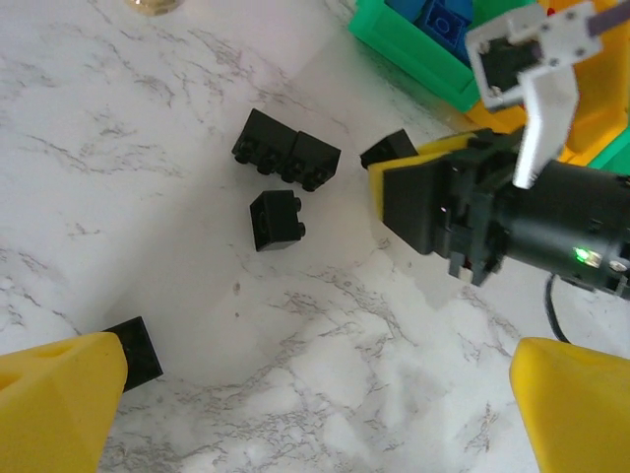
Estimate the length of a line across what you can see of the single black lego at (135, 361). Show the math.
Physical size ≈ 3.1 cm
Opposite edges: (121, 323), (144, 382)
Size in pixels = √((144 − 121)² + (382 − 323)²) = 63 px
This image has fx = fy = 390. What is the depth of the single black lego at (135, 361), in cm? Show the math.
Distance from the camera = focal length × physical size ÷ size in pixels = 390 × 3.1 ÷ 63 = 19.2 cm
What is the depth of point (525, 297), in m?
0.343
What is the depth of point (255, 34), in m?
0.285
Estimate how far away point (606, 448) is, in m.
0.065
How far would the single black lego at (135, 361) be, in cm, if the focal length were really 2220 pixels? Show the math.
Distance from the camera = focal length × physical size ÷ size in pixels = 2220 × 3.1 ÷ 63 = 109.2 cm
